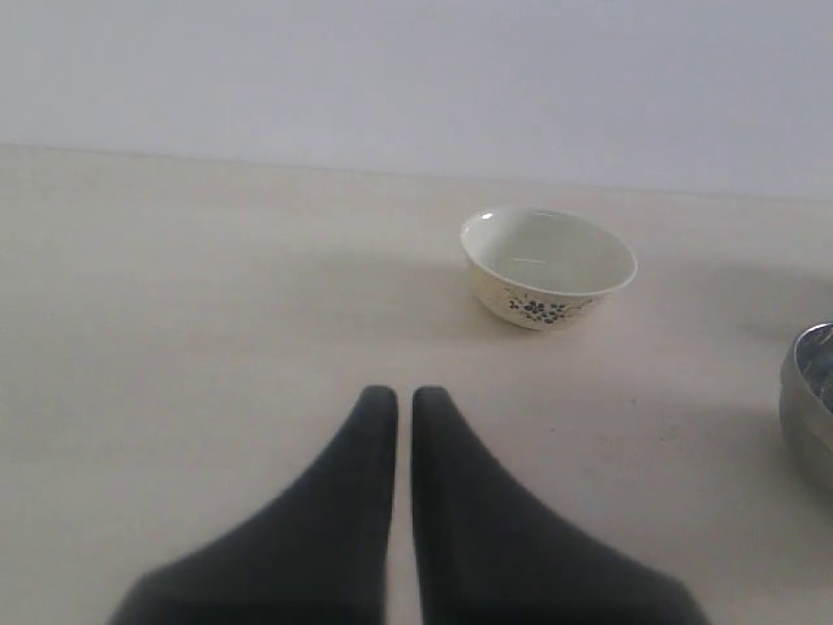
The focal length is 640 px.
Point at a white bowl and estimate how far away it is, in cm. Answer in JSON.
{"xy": [548, 267], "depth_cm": 51.8}
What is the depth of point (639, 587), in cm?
5.6
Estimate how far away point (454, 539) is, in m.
0.07
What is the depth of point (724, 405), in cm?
41.0
